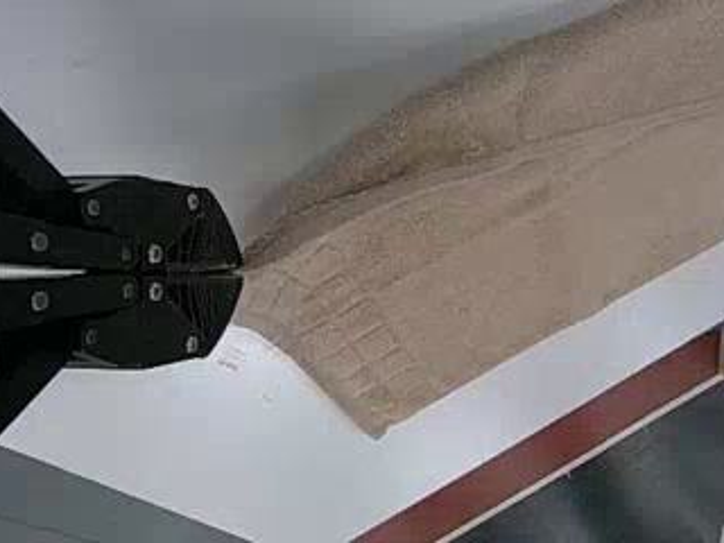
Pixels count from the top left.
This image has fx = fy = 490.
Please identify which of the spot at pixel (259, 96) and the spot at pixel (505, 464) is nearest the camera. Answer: The spot at pixel (259, 96).
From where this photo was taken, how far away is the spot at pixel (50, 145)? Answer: Approx. 23.1 cm.
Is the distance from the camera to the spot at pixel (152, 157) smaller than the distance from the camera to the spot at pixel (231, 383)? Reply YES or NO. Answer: YES.
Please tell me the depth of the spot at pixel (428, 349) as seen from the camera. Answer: Approx. 38.4 cm.
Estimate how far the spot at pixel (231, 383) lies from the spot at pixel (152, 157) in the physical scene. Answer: Approx. 17.2 cm.
